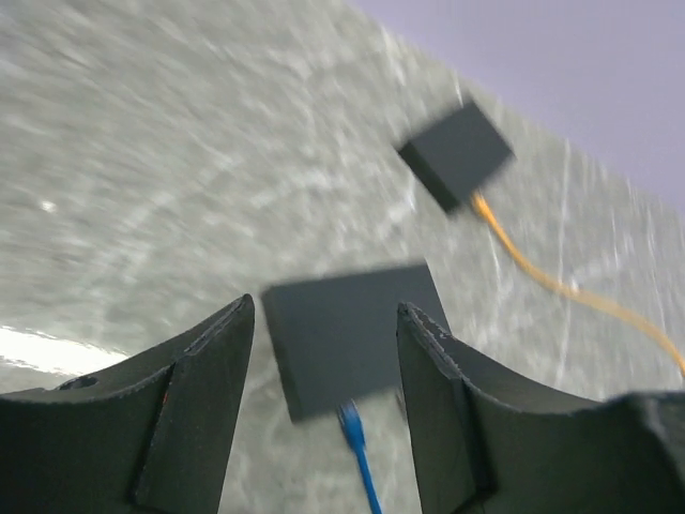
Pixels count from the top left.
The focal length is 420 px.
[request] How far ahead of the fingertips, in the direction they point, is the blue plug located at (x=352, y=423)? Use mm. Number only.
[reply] 23
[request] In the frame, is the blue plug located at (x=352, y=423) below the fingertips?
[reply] Yes
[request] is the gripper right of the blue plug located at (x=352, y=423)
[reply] No
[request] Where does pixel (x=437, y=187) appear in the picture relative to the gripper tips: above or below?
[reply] Above
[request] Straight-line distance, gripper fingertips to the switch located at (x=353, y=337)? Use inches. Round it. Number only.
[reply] 7
